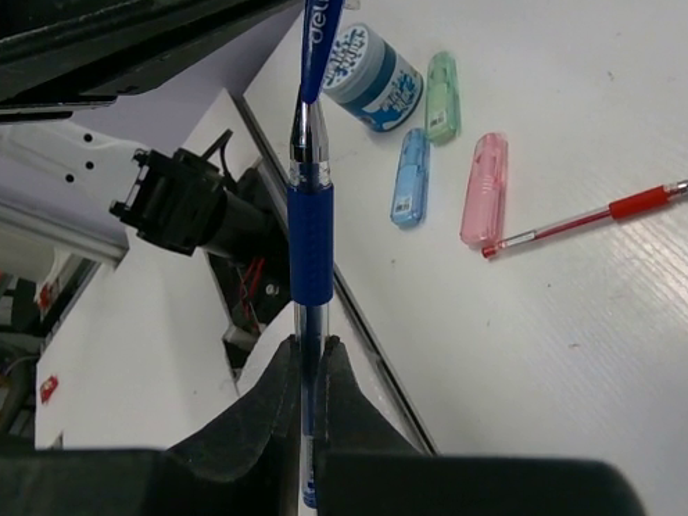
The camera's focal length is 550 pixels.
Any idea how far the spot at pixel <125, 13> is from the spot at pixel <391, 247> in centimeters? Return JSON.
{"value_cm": 36.5}
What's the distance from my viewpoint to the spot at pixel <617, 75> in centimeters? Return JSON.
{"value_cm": 35.3}
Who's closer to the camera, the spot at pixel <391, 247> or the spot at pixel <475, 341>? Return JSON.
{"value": "spot at pixel <475, 341>"}
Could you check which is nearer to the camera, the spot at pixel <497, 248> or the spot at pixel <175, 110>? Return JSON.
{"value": "spot at pixel <497, 248>"}
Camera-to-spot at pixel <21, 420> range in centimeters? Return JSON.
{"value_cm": 221.3}
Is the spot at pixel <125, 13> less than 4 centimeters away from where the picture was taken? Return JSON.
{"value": false}
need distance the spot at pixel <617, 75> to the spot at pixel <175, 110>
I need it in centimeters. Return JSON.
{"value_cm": 58.0}
